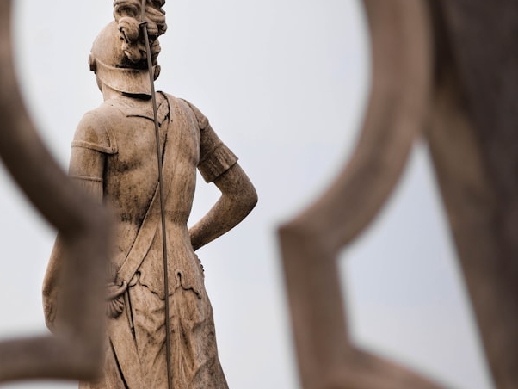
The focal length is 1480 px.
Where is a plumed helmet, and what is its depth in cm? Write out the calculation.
Position in the image: (117, 63)
Endpoints: (97, 34), (144, 95)
Apparent span = √((144 - 97)² + (95 - 34)²) = 77 px
True span ≈ 25.3 cm
Distance from the camera = focal length · true span / apparent span = 1480 · 25.3 / 77 = 486.3 cm
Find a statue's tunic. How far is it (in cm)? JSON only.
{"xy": [143, 266], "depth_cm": 467.4}
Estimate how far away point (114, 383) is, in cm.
462.3
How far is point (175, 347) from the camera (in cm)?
467.0
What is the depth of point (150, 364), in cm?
462.5
